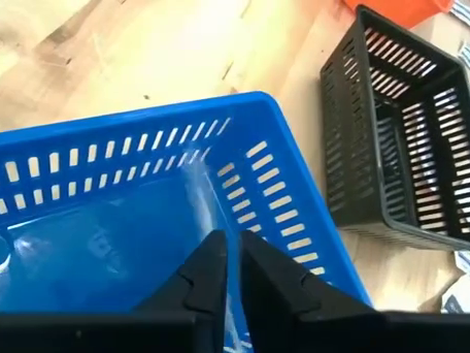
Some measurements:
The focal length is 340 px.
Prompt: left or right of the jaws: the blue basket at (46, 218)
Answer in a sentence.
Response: I'd say left.

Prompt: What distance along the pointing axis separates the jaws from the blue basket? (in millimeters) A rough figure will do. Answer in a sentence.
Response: The blue basket is 36 mm ahead.

